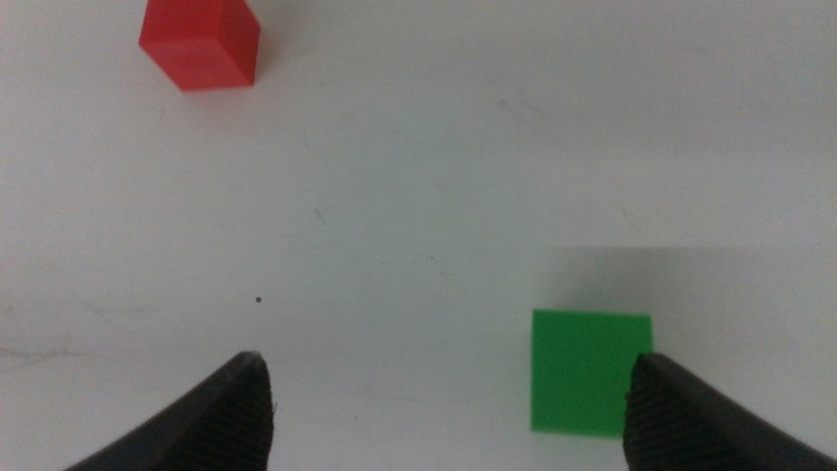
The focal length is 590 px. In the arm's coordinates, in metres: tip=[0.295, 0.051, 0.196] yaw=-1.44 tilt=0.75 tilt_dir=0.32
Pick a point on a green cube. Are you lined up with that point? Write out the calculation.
Green cube: at (590, 370)
Where the gripper would land if lowered straight down: (498, 439)
Offset right in the picture ≈ 0.043 m
Offset up in the picture ≈ 0.025 m
Picture right, in the arm's axes = (cos(yaw), sin(yaw)) = (cos(-1.44), sin(-1.44)) = (0.130, -0.991)
Picture up, in the arm's axes = (-sin(yaw), cos(yaw)) = (0.991, 0.130)
Move = offset right × picture right + offset up × picture up = 0.043 × (0.130, -0.991) + 0.025 × (0.991, 0.130) = (0.030, -0.039) m
Target = tip + move = (0.295, 0.051) + (0.030, -0.039) = (0.325, 0.012) m
Distance to move = √(0.030² + (-0.039)²) = 0.049 m
Lined up (within 0.02 m)? 0.049 ≥ 0.02, so no
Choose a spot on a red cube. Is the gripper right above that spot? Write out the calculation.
Red cube: at (198, 42)
Where the gripper would land if lowered straight down: (498, 439)
Offset right in the picture ≈ -0.160 m
Offset up in the picture ≈ 0.213 m
Picture right, in the arm's axes = (cos(yaw), sin(yaw)) = (cos(-1.44), sin(-1.44)) = (0.130, -0.991)
Picture up, in the arm's axes = (-sin(yaw), cos(yaw)) = (0.991, 0.130)
Move = offset right × picture right + offset up × picture up = -0.160 × (0.130, -0.991) + 0.213 × (0.991, 0.130) = (0.190, 0.186) m
Target = tip + move = (0.295, 0.051) + (0.190, 0.186) = (0.485, 0.237) m
Distance to move = √(0.190² + 0.186²) = 0.266 m
Lined up (within 0.02 m)? 0.266 ≥ 0.02, so no
